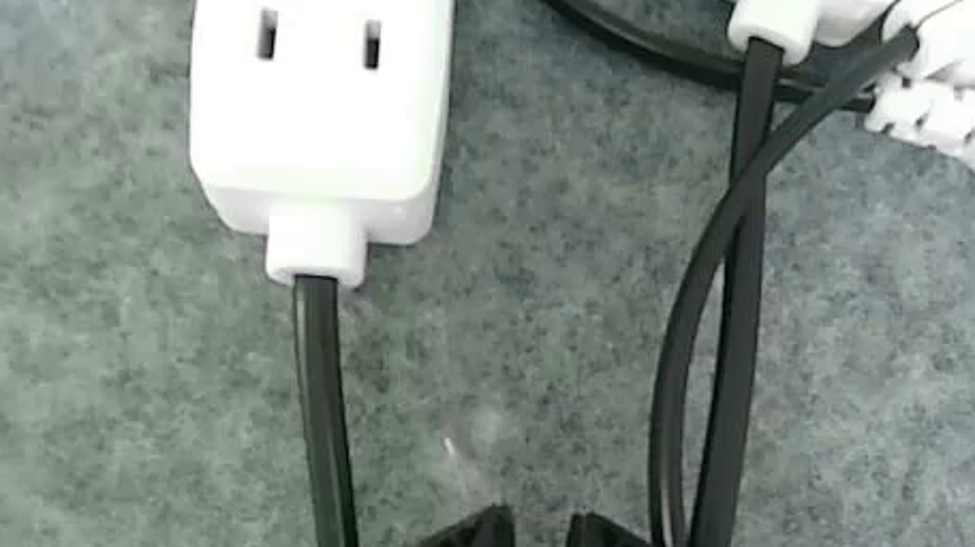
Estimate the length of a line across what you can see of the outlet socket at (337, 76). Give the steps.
Real size ≈ 3.0 cm
Edges: (191, 67), (448, 83)
Size in pixels = √((448 - 191)² + (83 - 67)²) = 257 px
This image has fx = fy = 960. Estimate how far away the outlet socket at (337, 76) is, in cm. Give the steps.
Depth = focal length · real size / size in pixels = 960 · 3.0 / 257 = 11.2 cm
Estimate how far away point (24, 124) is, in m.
0.131
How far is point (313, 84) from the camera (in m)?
0.115
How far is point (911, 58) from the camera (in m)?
0.141
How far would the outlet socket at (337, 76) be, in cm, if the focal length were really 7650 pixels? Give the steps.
Depth = focal length · real size / size in pixels = 7650 · 3.0 / 257 = 89.3 cm
